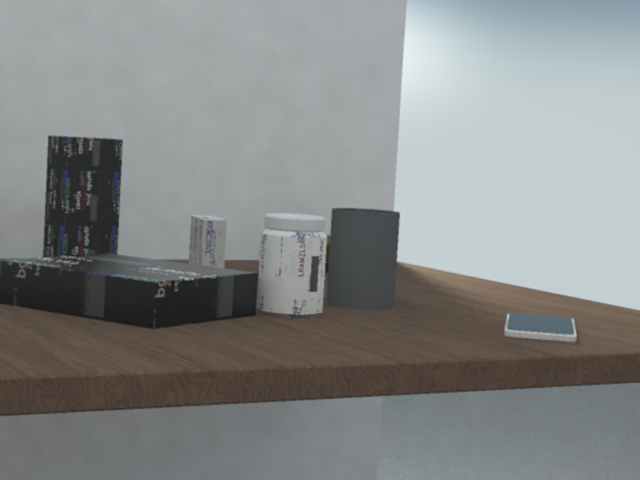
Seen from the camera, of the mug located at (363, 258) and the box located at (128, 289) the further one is the mug.
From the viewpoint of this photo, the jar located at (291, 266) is 4.7 feet away.
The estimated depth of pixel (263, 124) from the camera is 6.8 feet.
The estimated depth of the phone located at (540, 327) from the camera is 4.7 feet.
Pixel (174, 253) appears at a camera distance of 6.7 feet.
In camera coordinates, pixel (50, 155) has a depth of 5.6 feet.
